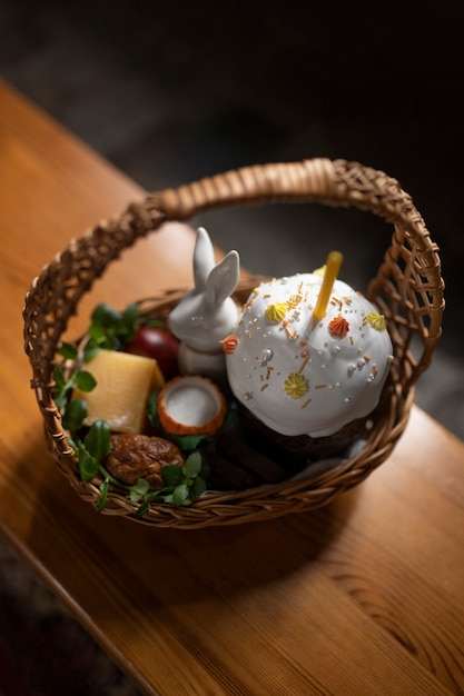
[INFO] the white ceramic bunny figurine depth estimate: 919 mm
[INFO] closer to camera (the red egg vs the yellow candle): The yellow candle
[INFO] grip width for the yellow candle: 7 mm
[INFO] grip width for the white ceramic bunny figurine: 48 mm
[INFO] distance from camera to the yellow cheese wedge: 954 mm
